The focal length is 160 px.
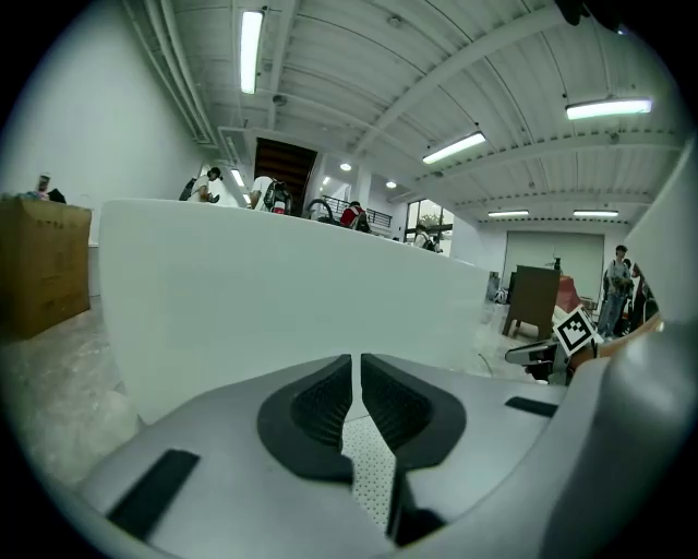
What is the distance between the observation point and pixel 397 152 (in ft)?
9.389

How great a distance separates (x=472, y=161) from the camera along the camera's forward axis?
7.862ft

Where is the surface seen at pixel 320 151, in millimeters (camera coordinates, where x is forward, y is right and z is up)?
(2797, -653, 2503)

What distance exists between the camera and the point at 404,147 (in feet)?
8.690

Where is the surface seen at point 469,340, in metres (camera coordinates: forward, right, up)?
(0.732, 0.618, -0.339)

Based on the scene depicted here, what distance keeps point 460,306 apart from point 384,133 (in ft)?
9.486

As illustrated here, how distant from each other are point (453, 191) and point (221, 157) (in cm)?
600.6

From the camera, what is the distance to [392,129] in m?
2.242

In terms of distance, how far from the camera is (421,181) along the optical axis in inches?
146.01

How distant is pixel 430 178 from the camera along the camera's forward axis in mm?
3441

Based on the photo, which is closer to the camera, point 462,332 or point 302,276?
point 302,276

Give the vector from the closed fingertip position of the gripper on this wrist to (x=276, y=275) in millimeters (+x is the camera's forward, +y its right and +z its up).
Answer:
(194, -157, 54)

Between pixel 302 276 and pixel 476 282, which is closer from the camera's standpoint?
pixel 302 276

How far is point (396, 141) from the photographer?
7.617 ft

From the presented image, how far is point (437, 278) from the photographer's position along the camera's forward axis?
0.506 metres

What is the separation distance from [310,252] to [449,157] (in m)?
3.811

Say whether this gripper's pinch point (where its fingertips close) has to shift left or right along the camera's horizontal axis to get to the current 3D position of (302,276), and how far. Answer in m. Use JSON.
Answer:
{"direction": "left", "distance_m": 0.110}

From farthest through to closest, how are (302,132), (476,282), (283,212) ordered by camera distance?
(302,132) → (283,212) → (476,282)

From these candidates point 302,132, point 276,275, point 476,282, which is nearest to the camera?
point 276,275

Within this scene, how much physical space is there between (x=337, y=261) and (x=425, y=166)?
4039 mm

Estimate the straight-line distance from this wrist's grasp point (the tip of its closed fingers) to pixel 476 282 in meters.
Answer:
0.760

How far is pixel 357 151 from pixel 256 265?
3524mm

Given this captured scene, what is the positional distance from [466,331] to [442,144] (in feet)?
10.727

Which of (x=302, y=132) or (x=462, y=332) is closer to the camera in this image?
(x=462, y=332)

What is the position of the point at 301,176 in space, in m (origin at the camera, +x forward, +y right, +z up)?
(3.507, -1.230, 2.402)

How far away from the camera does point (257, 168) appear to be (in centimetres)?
301.4

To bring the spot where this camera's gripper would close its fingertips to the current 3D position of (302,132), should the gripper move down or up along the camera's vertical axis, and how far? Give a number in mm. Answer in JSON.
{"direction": "up", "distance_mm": 2751}
